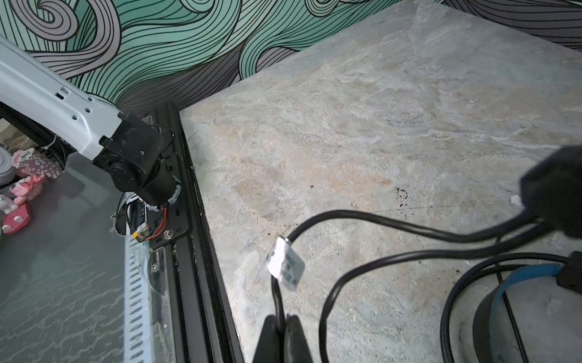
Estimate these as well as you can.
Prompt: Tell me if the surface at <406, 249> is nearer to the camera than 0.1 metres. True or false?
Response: False.

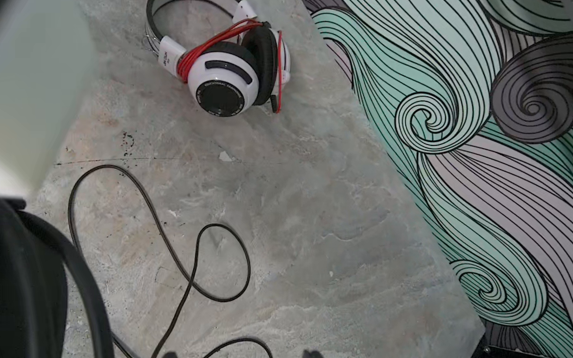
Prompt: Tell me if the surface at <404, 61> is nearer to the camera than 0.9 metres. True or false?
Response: True.

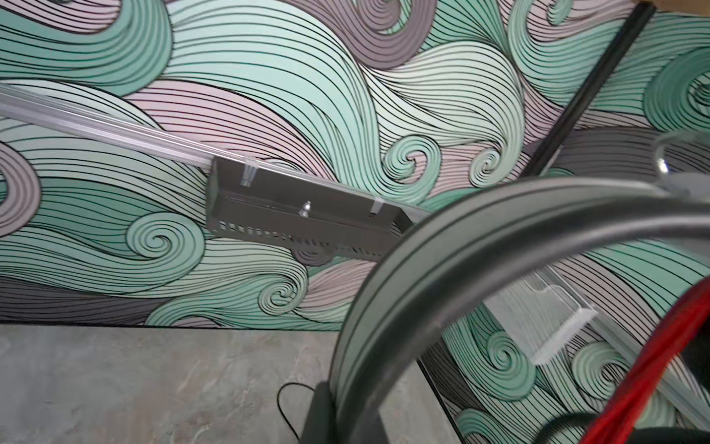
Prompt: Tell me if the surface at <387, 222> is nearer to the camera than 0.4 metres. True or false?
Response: False.

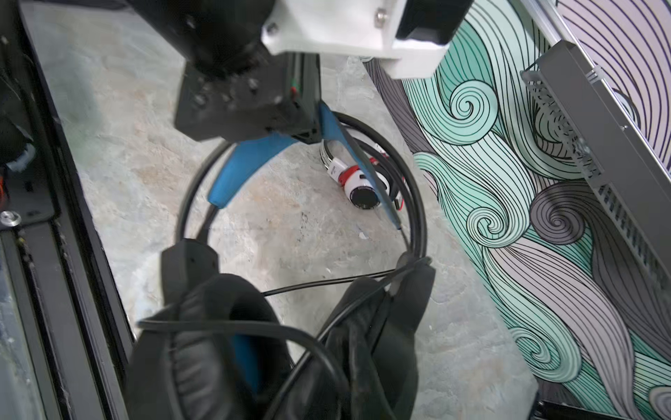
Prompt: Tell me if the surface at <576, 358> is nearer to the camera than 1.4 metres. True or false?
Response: True.

